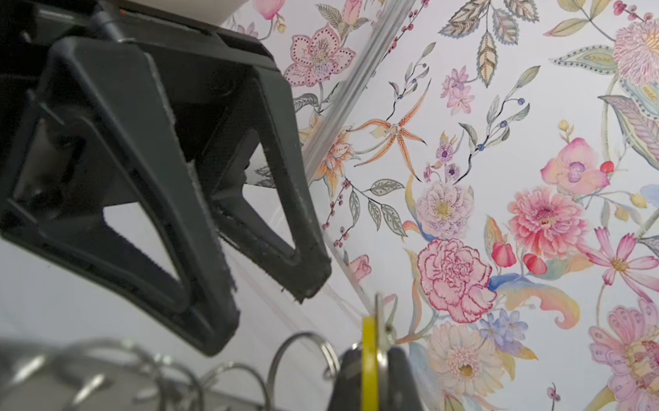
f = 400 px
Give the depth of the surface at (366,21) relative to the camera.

85.6 centimeters

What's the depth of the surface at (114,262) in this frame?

12.7 centimeters

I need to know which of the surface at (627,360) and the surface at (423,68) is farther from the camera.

the surface at (423,68)

